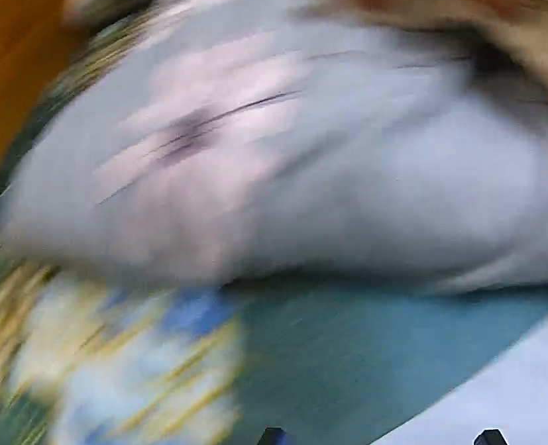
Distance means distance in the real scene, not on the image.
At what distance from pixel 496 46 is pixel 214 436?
0.27 metres

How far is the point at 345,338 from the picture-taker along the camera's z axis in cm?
20.2

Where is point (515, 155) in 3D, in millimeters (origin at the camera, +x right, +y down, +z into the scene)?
(109, -37, 166)

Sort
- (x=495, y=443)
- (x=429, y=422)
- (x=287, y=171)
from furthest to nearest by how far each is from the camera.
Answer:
(x=287, y=171), (x=429, y=422), (x=495, y=443)

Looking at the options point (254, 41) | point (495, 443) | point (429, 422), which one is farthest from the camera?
point (254, 41)

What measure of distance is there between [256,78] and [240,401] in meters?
0.19

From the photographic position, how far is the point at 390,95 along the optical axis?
8.07 inches

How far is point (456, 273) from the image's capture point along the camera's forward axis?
0.20 meters

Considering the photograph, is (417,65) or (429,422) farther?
(417,65)

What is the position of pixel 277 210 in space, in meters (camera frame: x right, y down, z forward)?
(0.002, -0.006, 0.216)

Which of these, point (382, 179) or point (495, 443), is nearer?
point (495, 443)

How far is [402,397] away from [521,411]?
5.9 centimetres

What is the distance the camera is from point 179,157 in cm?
24.4

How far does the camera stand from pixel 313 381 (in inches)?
7.62

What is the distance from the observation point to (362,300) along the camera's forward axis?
0.696 feet

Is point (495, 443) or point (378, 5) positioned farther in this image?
point (378, 5)

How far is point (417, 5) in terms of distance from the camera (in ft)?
0.72

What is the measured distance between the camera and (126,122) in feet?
0.93

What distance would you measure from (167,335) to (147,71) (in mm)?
218

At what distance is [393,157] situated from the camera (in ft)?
0.61

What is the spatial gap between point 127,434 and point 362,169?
20.1 centimetres

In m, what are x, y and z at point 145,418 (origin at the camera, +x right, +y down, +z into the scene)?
(-0.082, 0.109, 0.214)

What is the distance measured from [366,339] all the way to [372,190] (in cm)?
7.6
